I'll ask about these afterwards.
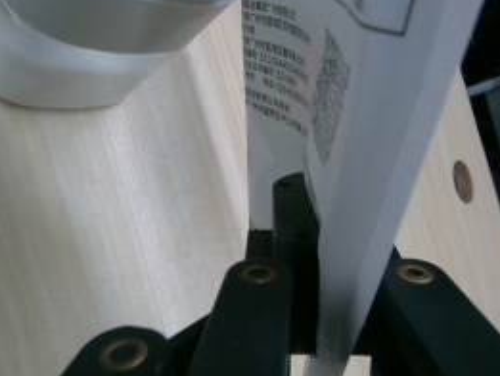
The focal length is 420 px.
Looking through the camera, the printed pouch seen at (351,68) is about 5.8 centimetres away.
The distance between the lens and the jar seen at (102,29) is 13.1 centimetres.
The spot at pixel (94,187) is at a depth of 20.3 centimetres.
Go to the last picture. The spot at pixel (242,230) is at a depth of 25.1 centimetres.
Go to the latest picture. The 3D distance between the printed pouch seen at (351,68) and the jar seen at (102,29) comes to 9.9 centimetres.
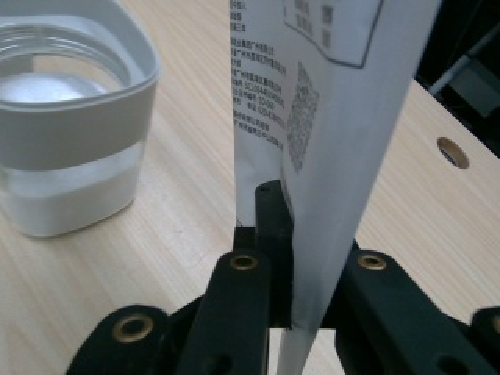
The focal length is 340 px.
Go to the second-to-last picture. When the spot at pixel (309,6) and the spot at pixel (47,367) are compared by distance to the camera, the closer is the spot at pixel (309,6).
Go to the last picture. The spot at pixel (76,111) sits 12.2 centimetres from the camera.
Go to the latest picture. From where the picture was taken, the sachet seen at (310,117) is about 6.4 centimetres away.
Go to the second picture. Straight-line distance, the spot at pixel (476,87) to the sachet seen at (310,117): 169.8 centimetres.
